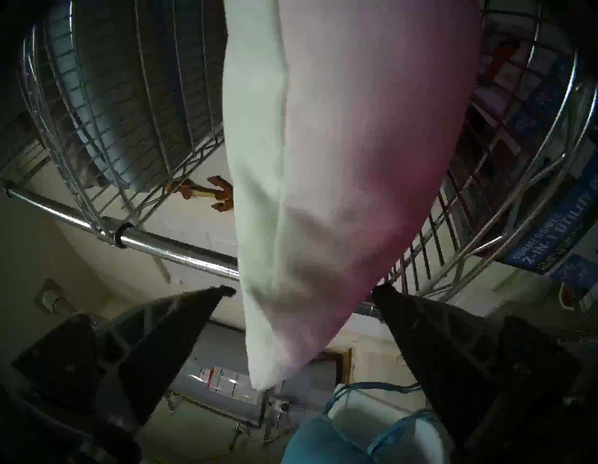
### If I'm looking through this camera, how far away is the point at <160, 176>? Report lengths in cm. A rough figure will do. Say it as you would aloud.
Thirty-five centimetres.

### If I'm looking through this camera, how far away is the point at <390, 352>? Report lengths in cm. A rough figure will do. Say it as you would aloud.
One hundred sixty-two centimetres.

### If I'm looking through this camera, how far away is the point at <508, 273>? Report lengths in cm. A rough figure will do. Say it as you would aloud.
Eighty-four centimetres.

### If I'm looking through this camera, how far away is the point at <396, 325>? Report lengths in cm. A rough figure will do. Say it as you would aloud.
Nine centimetres.

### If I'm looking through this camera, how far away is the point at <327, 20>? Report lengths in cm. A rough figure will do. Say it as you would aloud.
Five centimetres.

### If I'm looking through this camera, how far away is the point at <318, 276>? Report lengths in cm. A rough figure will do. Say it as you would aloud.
Ten centimetres.

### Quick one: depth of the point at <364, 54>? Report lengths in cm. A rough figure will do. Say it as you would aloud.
Five centimetres.

